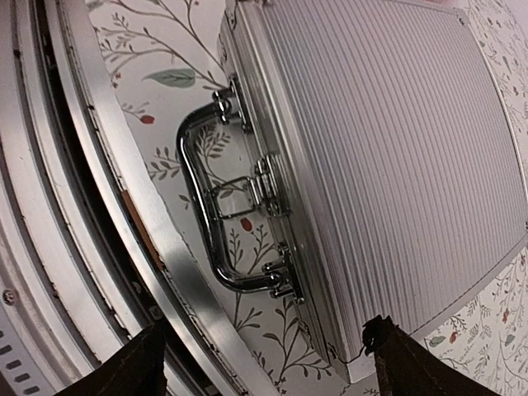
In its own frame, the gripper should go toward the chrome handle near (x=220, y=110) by three centimetres to the left and seven centimetres up.
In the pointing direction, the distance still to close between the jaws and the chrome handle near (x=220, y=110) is ten centimetres.
